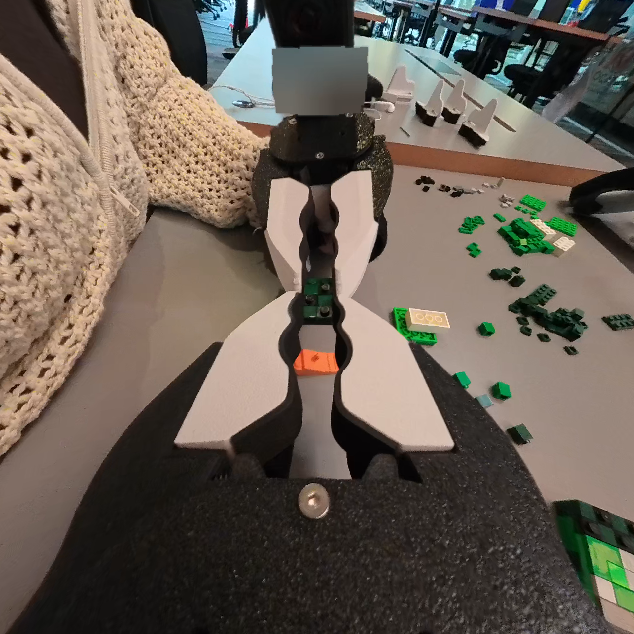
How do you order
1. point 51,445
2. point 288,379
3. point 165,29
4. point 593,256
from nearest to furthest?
point 288,379 → point 51,445 → point 593,256 → point 165,29

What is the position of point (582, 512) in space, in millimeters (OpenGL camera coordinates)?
(144, -106, -144)

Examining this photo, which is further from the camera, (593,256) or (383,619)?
(593,256)

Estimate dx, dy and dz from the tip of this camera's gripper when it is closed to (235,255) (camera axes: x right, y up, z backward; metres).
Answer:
(-0.079, 0.050, -0.114)

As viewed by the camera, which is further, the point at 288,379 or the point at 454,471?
the point at 288,379

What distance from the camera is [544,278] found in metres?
0.298

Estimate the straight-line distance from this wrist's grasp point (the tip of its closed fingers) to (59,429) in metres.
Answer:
0.164

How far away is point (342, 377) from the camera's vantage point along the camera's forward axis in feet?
0.263

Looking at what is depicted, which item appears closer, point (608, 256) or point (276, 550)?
point (276, 550)

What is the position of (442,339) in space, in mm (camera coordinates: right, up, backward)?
(107, -20, -227)

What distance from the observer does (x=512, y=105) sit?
69.4 centimetres

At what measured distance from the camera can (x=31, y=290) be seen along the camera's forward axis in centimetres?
11.8

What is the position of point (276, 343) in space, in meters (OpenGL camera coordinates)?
(-0.014, -0.009, -0.093)

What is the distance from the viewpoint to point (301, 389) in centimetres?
18.4

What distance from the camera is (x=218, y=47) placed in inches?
132.83

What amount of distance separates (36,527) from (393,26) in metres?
7.010

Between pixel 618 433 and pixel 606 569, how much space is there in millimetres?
108

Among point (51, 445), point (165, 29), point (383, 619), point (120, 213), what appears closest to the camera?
point (383, 619)

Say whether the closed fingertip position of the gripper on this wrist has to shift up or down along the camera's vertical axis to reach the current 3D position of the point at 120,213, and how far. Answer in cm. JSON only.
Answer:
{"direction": "up", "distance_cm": 7.0}

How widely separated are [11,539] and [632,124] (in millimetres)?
5635

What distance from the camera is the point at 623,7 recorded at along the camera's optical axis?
84.15 inches

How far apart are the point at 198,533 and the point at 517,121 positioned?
879mm

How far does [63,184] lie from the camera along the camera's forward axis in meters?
0.130

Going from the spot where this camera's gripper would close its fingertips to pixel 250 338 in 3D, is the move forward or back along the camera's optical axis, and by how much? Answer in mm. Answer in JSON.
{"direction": "back", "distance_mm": 47}

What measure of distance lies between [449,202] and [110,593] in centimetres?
45.6

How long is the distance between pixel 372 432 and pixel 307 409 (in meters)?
0.117

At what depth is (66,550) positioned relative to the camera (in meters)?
0.046
